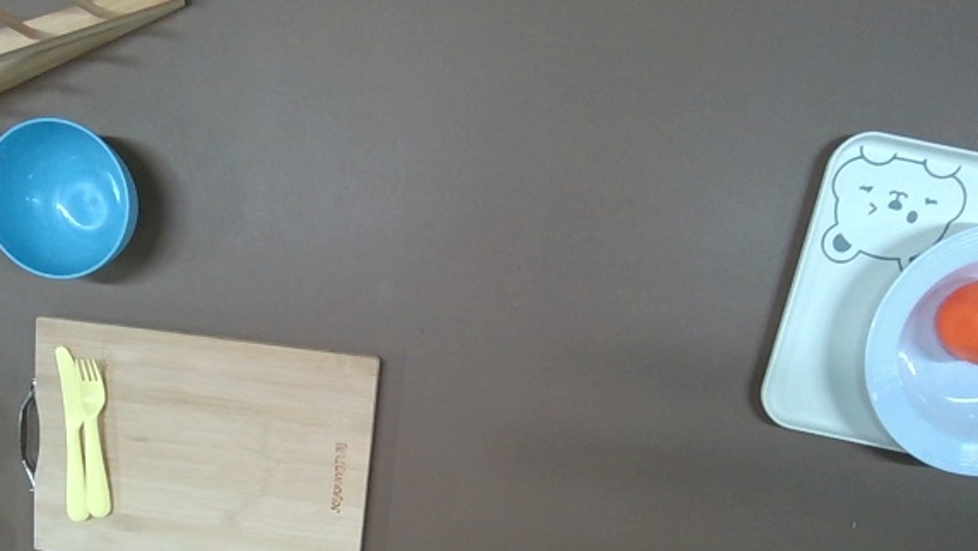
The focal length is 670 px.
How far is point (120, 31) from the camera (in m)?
0.580
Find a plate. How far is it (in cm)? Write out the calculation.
Pixel: (922, 391)
Edge pixels: (921, 257), (921, 459)
Span in the image = 459 - 257 = 202 px
Real span: about 18.1 cm
Distance from the camera = focal length * real span / span in the image = 670 * 18.1 / 202 = 60.0 cm
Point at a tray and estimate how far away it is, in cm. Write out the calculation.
Pixel: (896, 192)
Edge pixels: (830, 436), (917, 141)
Span in the image = sqrt((917 - 830)^2 + (436 - 141)^2) = 308 px
Real span: about 26.7 cm
Distance from the camera = focal length * real span / span in the image = 670 * 26.7 / 308 = 58.1 cm
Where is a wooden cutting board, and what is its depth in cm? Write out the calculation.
Pixel: (235, 440)
Edge pixels: (39, 436), (367, 477)
Span in the image = sqrt((367 - 39)^2 + (477 - 436)^2) = 331 px
Real span: about 32.4 cm
Distance from the camera = focal length * real span / span in the image = 670 * 32.4 / 331 = 65.6 cm
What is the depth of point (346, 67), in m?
0.583
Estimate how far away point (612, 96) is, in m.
0.575
